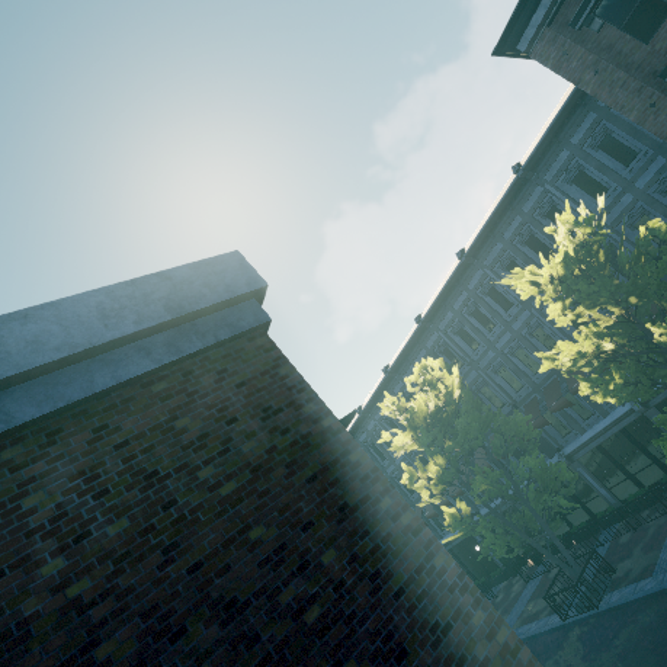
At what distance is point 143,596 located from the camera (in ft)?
11.4

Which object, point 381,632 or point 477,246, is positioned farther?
point 477,246

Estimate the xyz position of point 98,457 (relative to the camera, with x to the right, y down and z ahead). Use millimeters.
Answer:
(-1864, 960, 3943)

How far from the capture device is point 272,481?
423 cm

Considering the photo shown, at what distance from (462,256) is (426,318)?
15.3 ft

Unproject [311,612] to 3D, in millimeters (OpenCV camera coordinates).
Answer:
(-146, 2070, 3699)

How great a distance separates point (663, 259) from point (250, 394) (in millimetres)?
12484

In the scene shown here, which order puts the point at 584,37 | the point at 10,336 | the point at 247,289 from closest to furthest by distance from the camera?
the point at 10,336 < the point at 247,289 < the point at 584,37

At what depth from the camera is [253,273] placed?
5.40 meters

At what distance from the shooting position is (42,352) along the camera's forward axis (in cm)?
407

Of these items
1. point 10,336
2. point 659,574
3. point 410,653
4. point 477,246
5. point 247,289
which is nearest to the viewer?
point 410,653

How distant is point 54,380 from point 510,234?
67.0 ft

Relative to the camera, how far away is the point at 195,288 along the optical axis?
500 cm

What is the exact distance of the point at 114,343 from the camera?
4.39 meters

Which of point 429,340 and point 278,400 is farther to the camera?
point 429,340

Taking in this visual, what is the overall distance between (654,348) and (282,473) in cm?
1369

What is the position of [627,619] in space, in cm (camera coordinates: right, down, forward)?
(960, 923, 1538)

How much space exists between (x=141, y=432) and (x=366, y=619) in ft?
7.77

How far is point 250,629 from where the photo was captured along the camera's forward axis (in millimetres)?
3524

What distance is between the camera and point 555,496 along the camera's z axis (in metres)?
18.8

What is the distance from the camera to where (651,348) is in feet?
44.5

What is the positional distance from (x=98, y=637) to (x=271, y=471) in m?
1.58

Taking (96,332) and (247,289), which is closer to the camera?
(96,332)
